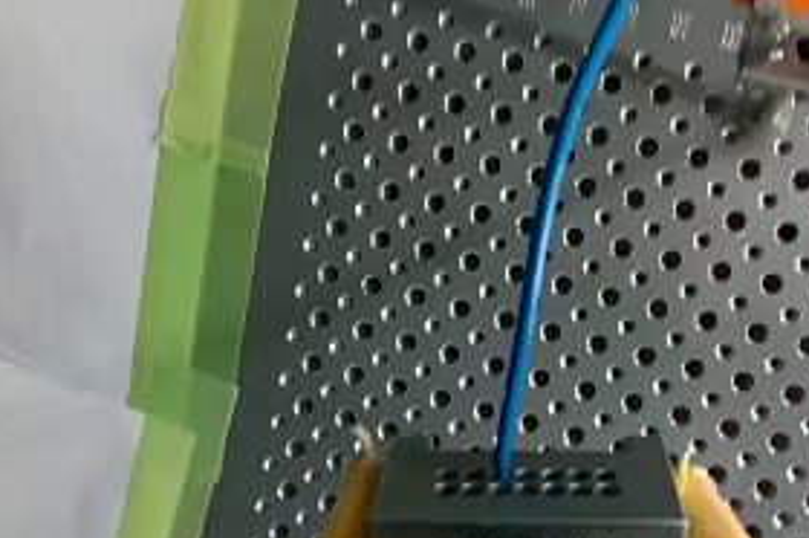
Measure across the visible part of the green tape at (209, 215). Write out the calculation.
Physical size ~ 4.8 cm
Edge pixels: (138, 335), (238, 351)
Size in the image = sqrt((238 - 138)**2 + (351 - 335)**2) = 101 px
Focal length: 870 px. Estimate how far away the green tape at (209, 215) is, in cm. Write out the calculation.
Distance from the camera = focal length * physical size / size in the image = 870 * 4.8 / 101 = 41.3 cm
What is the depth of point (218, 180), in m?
0.378
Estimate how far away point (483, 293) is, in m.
0.365
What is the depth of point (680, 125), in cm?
34.3
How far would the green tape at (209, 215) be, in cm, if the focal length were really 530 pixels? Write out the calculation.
Distance from the camera = focal length * physical size / size in the image = 530 * 4.8 / 101 = 25.2 cm
